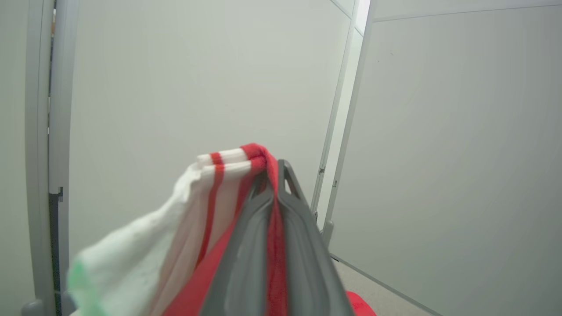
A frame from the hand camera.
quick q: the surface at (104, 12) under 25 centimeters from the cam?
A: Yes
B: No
B
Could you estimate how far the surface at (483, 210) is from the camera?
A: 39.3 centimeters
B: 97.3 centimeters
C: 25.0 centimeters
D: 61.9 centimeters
D
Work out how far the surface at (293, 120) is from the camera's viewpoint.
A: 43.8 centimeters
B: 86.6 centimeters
B
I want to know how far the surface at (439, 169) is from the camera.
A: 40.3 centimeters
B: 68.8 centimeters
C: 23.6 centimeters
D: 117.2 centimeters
B
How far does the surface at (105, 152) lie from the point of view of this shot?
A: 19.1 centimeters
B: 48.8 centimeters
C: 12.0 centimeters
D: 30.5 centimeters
B
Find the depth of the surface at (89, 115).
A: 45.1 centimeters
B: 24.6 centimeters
A
